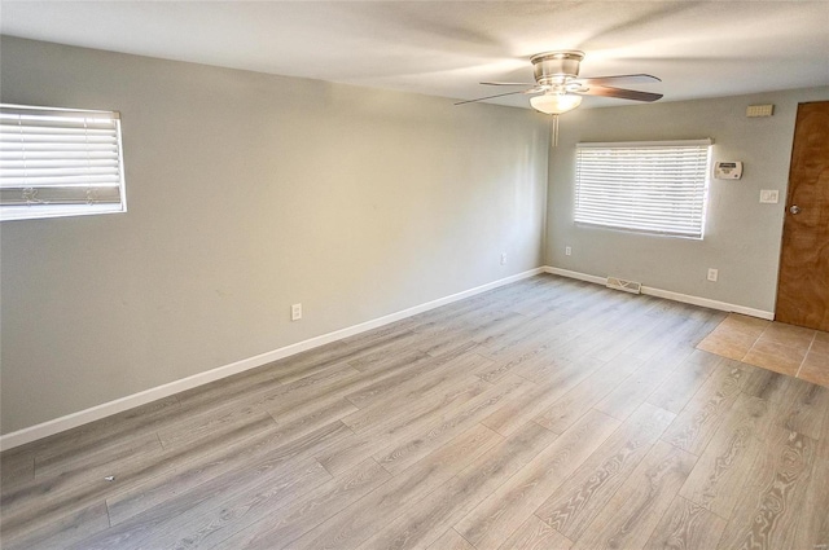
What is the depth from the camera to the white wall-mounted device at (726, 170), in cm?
433.2
